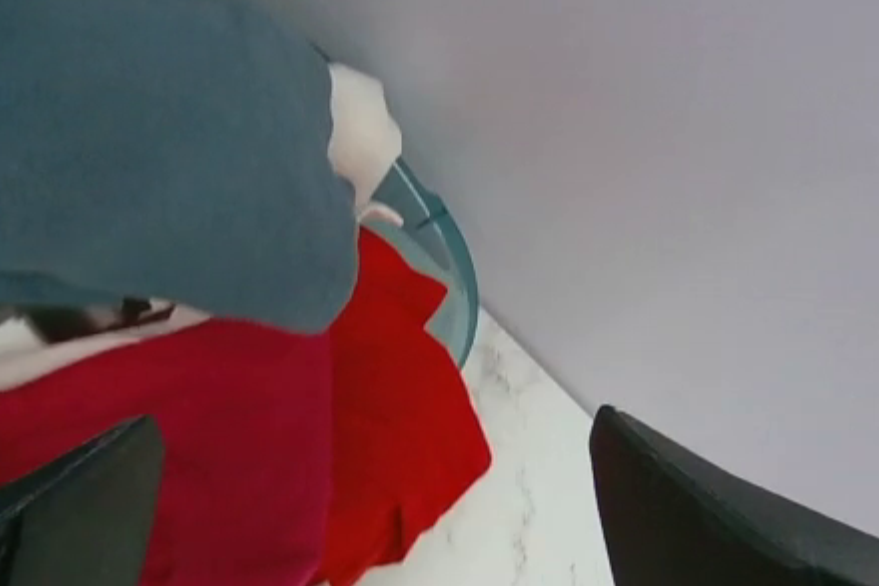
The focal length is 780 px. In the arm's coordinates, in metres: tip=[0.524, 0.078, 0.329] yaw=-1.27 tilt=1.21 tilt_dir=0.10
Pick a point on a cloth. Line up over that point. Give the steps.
Cloth: at (412, 449)
Going straight down, the gripper lands at: (111, 516)
Gap right in the image: about 0.129 m
Gap up in the image: about 0.031 m
Image right, in the arm's axes = (cos(yaw), sin(yaw)) = (cos(-1.27), sin(-1.27)) = (0.296, -0.955)
Image up, in the arm's axes = (-sin(yaw), cos(yaw)) = (0.955, 0.296)
Move = gap right * image right + gap up * image up = 0.129 * (0.296, -0.955) + 0.031 * (0.955, 0.296) = (0.068, -0.114) m
Target = tip + move = (0.524, 0.078) + (0.068, -0.114) = (0.592, -0.036) m
Distance to move = sqrt(0.068^2 + (-0.114)^2) = 0.133 m
Lined up before moving (within 0.02 m)? 0.133 >= 0.02, so no
